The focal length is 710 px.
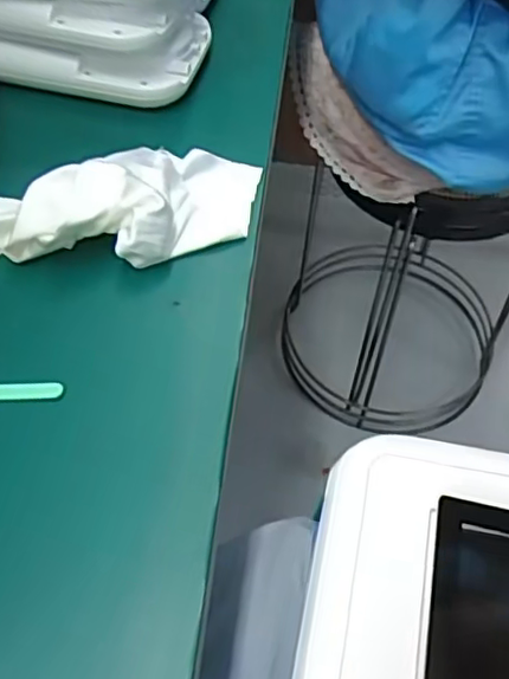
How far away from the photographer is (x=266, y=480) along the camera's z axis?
117.1cm

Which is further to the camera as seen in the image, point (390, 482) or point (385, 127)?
point (385, 127)

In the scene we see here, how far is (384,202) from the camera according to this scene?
0.779 m

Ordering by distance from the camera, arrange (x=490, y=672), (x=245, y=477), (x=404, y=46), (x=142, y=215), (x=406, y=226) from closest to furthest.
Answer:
(x=490, y=672), (x=142, y=215), (x=404, y=46), (x=406, y=226), (x=245, y=477)

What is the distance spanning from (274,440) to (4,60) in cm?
84.4

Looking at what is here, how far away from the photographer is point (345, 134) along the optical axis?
29.47 inches

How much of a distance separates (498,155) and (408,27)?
0.525 feet

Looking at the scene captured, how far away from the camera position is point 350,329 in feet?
4.090

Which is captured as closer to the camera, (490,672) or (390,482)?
(390,482)

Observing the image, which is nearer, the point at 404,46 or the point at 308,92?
the point at 404,46

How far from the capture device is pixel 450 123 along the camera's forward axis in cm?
67.3

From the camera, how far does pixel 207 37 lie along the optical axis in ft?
1.491

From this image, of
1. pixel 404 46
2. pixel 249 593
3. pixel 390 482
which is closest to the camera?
pixel 390 482

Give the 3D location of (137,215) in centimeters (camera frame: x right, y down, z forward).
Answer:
(-5.7, -6.1, 34.8)

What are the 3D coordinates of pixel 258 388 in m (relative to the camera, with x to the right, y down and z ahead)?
(0.007, 0.081, 1.196)

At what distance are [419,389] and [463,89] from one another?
68.4 cm

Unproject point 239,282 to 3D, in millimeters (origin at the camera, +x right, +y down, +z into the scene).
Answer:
(-7, -29, 363)

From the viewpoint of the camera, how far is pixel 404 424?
1169 mm

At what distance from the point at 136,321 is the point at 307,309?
3.078ft

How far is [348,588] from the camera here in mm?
147

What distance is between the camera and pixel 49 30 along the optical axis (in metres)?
0.411

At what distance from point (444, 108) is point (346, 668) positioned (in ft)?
2.049

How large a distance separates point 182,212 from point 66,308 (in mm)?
83
